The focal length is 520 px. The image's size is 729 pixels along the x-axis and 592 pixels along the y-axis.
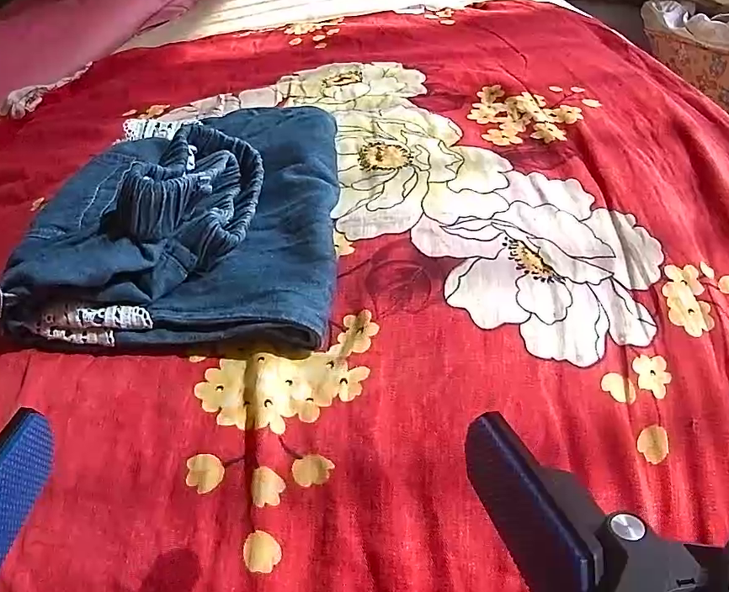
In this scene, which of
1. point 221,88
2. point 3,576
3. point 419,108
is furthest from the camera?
point 221,88

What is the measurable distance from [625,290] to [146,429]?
255 millimetres

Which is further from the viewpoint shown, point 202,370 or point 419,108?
point 419,108

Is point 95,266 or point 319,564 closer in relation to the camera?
point 319,564

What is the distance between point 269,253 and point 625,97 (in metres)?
0.340

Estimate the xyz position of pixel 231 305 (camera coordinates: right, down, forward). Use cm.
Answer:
(-6.5, 0.5, 24.7)

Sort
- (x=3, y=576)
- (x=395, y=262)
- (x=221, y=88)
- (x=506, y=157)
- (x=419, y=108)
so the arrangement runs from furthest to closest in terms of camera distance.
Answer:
(x=221, y=88) → (x=419, y=108) → (x=506, y=157) → (x=395, y=262) → (x=3, y=576)

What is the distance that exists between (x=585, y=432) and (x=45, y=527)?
0.247 metres

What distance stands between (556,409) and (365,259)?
0.428 feet

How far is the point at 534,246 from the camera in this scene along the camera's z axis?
283 millimetres

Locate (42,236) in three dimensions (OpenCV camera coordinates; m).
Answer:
(-0.183, -0.034, 0.254)

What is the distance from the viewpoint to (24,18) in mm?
675

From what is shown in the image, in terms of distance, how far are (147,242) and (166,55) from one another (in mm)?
518

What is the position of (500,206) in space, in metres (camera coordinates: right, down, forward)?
(0.085, -0.054, 0.309)

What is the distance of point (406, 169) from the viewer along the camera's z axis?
0.350 meters

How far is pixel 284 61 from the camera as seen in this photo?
22.17 inches

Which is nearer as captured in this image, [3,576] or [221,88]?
[3,576]

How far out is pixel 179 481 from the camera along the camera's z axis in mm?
205

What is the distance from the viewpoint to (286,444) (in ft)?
0.705

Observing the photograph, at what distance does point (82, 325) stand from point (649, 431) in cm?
28.4

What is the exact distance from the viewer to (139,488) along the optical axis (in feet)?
0.668

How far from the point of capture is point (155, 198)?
0.767ft

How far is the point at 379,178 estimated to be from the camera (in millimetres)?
344
